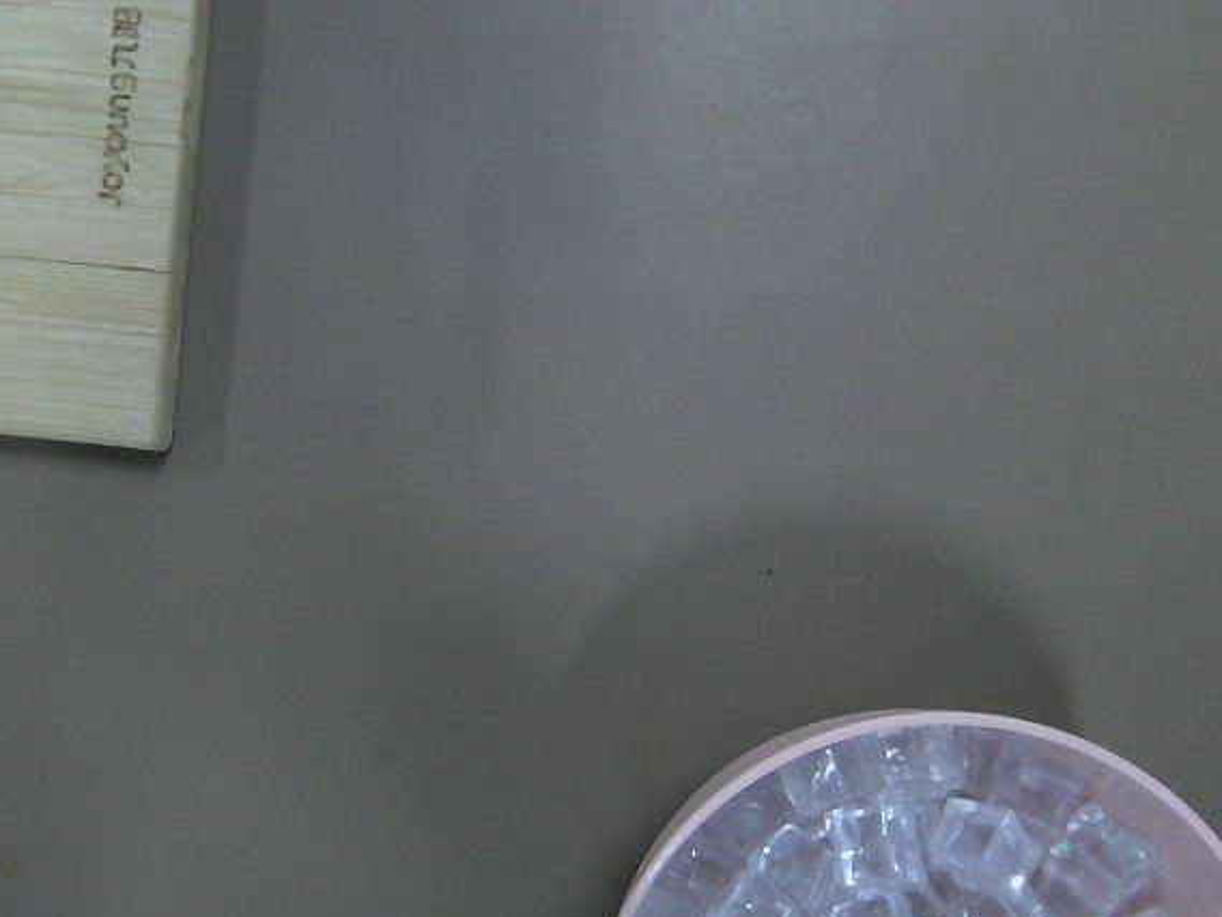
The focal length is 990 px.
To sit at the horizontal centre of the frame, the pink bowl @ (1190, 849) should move left.
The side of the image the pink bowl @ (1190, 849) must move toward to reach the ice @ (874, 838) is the left.
